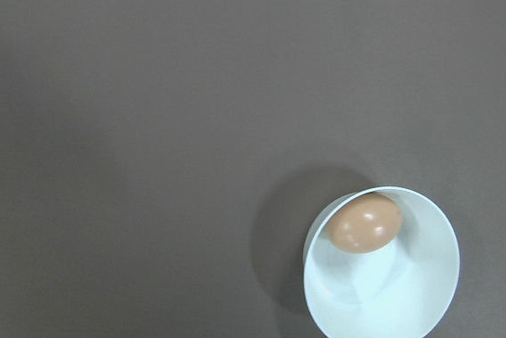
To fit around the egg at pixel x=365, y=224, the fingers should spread 55 millimetres.
